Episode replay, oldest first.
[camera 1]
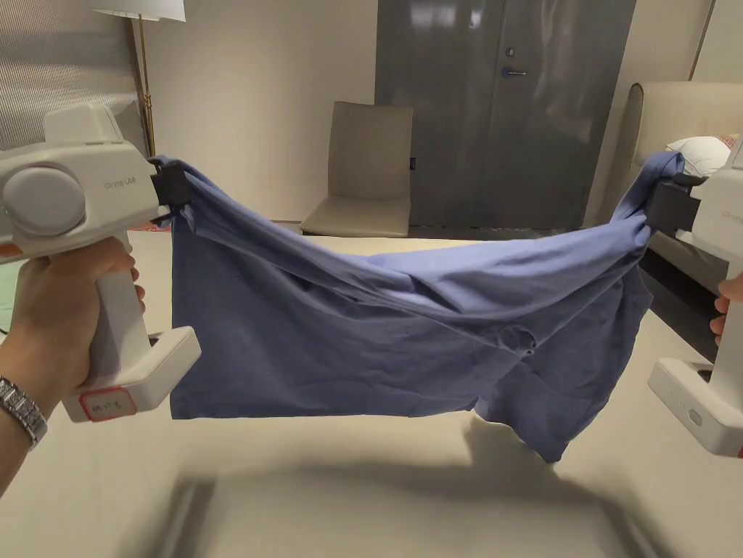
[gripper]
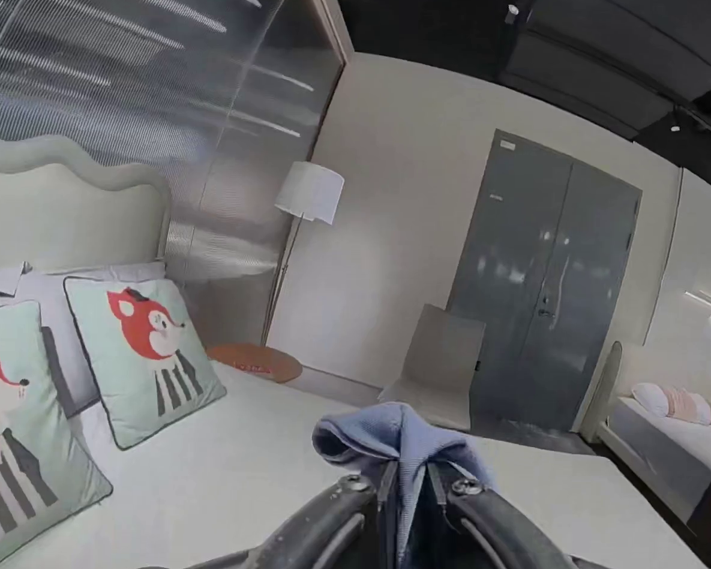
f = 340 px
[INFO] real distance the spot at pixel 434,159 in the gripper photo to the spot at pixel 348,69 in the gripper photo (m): 1.15
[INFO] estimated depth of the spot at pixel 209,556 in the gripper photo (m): 0.41
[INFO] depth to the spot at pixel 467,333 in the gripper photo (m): 1.77
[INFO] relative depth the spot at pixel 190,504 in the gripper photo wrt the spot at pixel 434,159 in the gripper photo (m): -2.06
